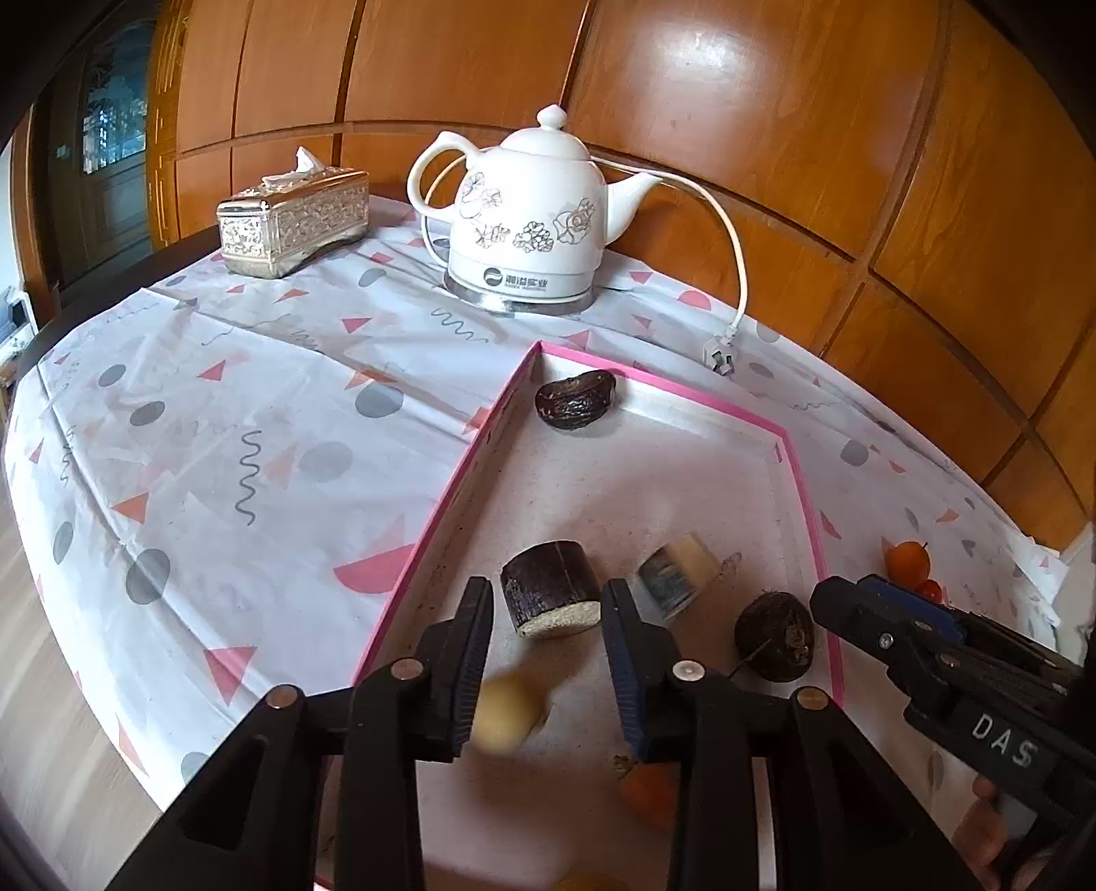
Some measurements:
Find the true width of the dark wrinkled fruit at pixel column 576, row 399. 1.2 inches
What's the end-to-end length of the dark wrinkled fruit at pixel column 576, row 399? 1.9 inches
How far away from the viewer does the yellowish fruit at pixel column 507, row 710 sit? 5.3 inches
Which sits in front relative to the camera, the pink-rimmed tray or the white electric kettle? The pink-rimmed tray
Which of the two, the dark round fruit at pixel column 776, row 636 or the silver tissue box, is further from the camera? The silver tissue box
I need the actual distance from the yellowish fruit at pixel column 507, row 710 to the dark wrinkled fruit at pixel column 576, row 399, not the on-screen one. 6.3 inches
